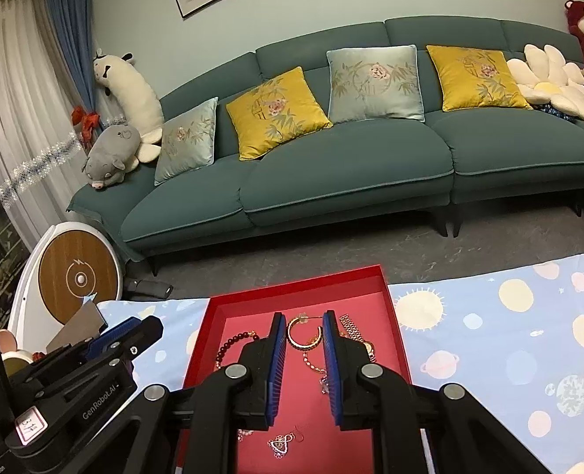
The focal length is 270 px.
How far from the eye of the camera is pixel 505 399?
0.166 meters

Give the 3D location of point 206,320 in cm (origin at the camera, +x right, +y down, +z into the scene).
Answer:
(-11.6, 11.1, 34.1)

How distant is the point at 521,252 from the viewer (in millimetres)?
705

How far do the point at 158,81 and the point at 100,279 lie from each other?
1.328 m

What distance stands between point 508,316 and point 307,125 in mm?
1036

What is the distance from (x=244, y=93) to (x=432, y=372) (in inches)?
57.40

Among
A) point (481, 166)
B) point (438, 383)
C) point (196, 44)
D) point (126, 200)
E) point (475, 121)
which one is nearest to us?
point (438, 383)

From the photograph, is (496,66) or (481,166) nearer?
(481,166)

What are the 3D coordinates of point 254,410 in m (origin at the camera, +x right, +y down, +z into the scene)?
(-0.011, 0.047, 0.063)

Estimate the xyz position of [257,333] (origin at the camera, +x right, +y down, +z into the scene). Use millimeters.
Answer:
(-48, 131, 353)

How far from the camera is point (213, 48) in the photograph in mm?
1304

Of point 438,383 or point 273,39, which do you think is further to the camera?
point 273,39

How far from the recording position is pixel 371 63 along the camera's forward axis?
0.952 metres

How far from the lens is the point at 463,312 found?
26.9cm

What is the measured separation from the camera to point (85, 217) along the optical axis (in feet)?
3.691

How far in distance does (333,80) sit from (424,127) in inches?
19.73

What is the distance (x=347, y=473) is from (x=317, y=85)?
4.509 feet

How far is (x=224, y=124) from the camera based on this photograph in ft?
4.251

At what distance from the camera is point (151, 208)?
109.7 centimetres

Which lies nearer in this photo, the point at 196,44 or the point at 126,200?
the point at 126,200

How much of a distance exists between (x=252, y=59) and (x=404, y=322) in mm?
1506

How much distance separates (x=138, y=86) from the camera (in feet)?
4.673

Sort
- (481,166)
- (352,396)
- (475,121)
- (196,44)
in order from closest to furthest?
(352,396) → (481,166) → (475,121) → (196,44)
